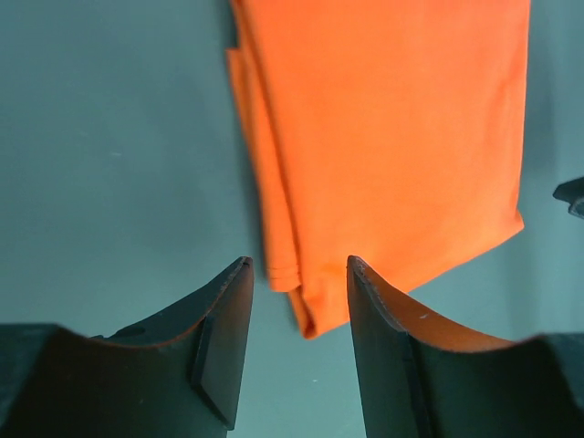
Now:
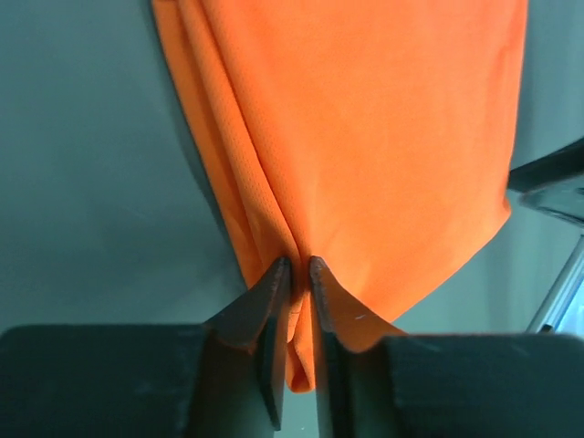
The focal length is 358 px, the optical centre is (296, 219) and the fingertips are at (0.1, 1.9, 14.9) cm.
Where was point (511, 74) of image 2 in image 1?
[514, 101]
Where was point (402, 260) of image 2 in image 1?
[401, 245]
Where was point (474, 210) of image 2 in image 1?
[474, 211]
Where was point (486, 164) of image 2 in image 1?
[487, 174]
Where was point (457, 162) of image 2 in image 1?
[455, 170]
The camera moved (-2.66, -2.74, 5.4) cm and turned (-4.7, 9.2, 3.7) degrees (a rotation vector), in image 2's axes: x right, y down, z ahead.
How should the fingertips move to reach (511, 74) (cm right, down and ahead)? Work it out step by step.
Match in image 1: (514, 101)
Lens distortion: small
With the camera's turn undone = (514, 101) rotated by (4.7, -9.2, -3.7) degrees = (439, 67)
Parallax in x = 439 - 511 = -72 px
Pixels from centre = 439 - 296 = 143 px
Depth = (focal length · move right - pixels from centre · move ahead) / parallax = (358 · (-2.66) - 143 · 5.4) / (-72) = (-952.28 - 772.2) / (-72) = -1724.48 / (-72) = 24.0 cm
Right of the camera ≈ 14.7 cm
Down from the camera ≈ -9.9 cm
From the fingertips = (right, down, depth) - fingertips = (14.7, -9.9, 24.0) - (0.1, 1.9, 14.9) = (14.6, -11.8, 9.1) cm
Between the fingers? no
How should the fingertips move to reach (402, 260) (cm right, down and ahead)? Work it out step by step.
Match in image 1: (401, 245)
Lens distortion: small
With the camera's turn undone = (401, 245) rotated by (4.7, -9.2, -3.7) degrees = (341, 210)
Parallax in x = 341 - 402 = -61 px
Pixels from centre = 341 - 296 = 45 px
Depth = (focal length · move right - pixels from centre · move ahead) / parallax = (358 · (-2.66) - 45 · 5.4) / (-61) = (-952.28 - 243) / (-61) = -1195.28 / (-61) = 19.6 cm
Right of the camera = (x - centre x) · depth / focal length = (402 - 296) · 19.6 / 358 = 5.8 cm
Down from the camera = (y - centre y) · depth / focal length = (260 - 219) · 19.6 / 358 = 2.2 cm
From the fingertips = (right, down, depth) - fingertips = (5.8, 2.2, 19.6) - (0.1, 1.9, 14.9) = (5.7, 0.3, 4.7) cm
Between the fingers? no
